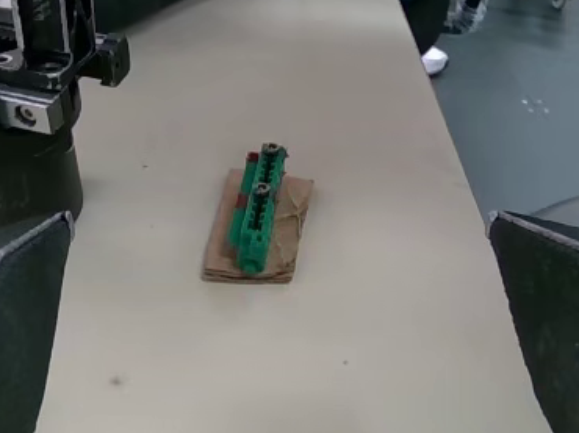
Judging from the image, how far is the surface at (194,305) from the surface at (332,352)?
1.7 inches
Judging from the image, how far is the surface at (421,155) from the surface at (213,32)?
5.2 inches
Judging from the image, how far is the surface at (343,405) from the surface at (2,49)?
5.3 inches
is the surface at (421,155) closer than 21 inches to the camera
yes
